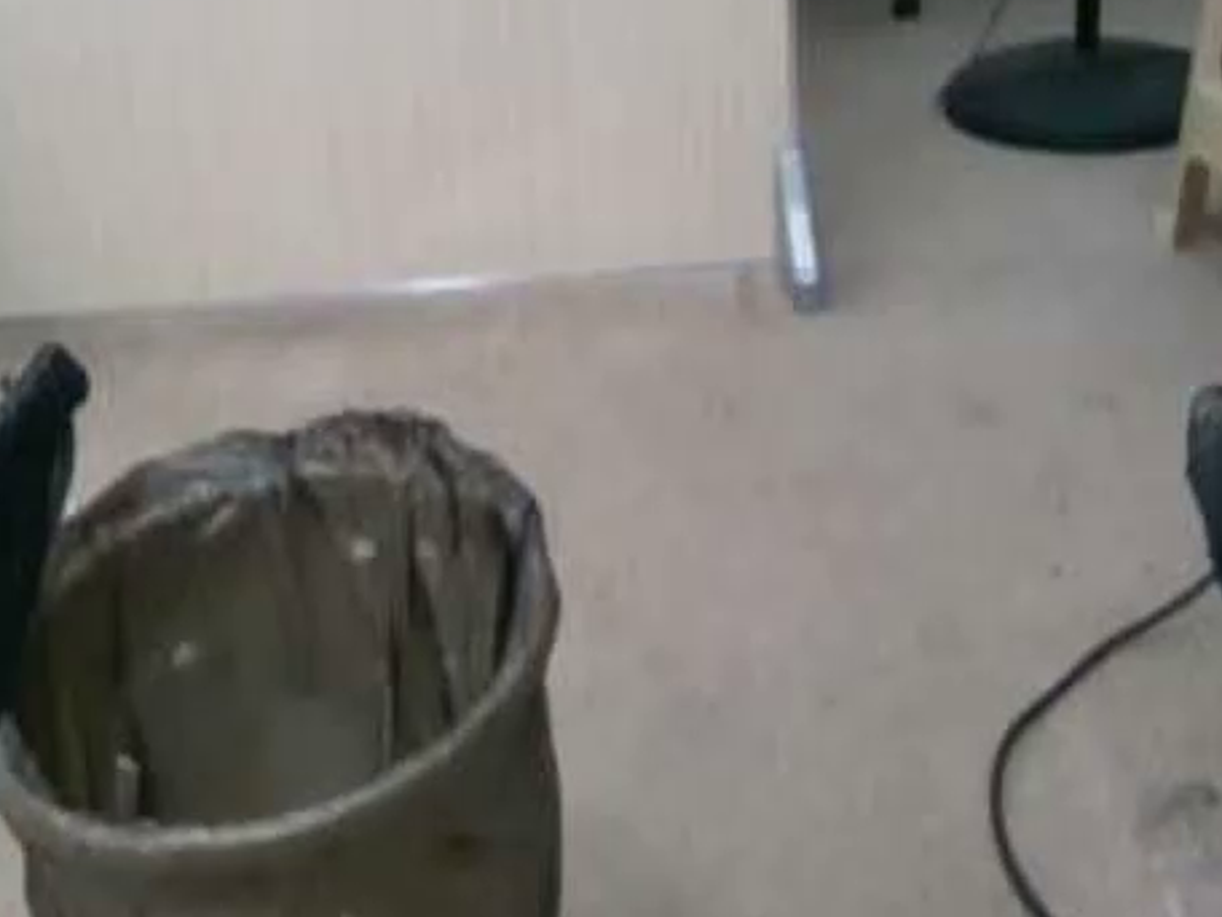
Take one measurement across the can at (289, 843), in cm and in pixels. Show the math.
Actual span ≈ 22.5 cm
Edge pixels: (17, 843), (561, 843)
Apparent span = 561 - 17 = 544 px
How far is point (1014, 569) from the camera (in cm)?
106.1
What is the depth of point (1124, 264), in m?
1.53
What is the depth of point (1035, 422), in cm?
125.7
